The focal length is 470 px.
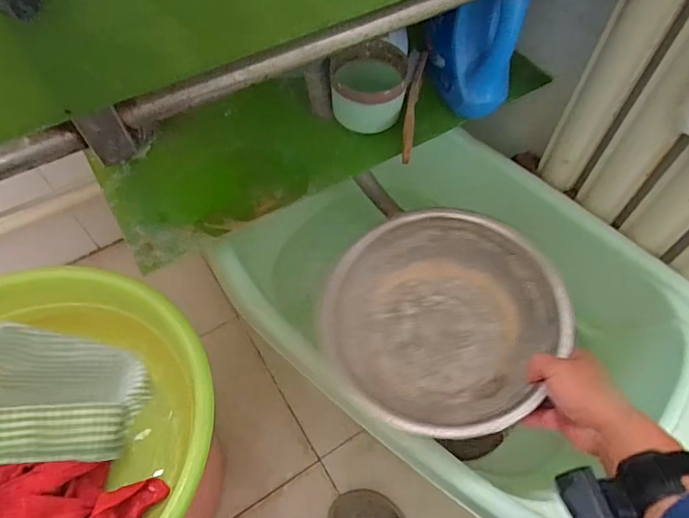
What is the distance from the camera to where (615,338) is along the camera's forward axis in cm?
67.5

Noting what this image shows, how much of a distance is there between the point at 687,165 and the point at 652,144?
49mm

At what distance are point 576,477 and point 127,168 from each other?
0.613m

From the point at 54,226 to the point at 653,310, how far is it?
1019mm

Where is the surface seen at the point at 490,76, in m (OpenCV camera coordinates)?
(0.196, -0.245, 0.625)

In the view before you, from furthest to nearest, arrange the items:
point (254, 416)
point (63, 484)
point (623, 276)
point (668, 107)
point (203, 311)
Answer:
1. point (203, 311)
2. point (254, 416)
3. point (623, 276)
4. point (668, 107)
5. point (63, 484)

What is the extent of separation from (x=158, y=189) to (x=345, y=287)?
0.902ft

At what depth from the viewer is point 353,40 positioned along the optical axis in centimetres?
37.2

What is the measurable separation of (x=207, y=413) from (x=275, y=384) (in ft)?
1.217

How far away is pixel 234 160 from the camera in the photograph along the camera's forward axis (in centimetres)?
63.4

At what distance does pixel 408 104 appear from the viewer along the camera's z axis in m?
0.646

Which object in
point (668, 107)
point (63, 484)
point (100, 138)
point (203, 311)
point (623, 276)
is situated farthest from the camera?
point (203, 311)

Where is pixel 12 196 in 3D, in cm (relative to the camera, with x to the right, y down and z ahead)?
(-58.7, -11.1, 82.2)

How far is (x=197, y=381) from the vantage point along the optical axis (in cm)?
46.6

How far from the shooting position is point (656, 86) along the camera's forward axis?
1.887 feet

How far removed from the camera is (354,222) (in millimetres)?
913

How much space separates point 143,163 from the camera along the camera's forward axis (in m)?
0.626

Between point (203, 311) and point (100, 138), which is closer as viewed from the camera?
point (100, 138)

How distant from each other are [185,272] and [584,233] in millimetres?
711

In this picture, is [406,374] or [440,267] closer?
[406,374]

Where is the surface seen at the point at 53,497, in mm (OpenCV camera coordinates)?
(-289, 236, 461)

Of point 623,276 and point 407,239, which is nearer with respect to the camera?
point 407,239

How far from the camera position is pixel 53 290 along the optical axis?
52.5 centimetres
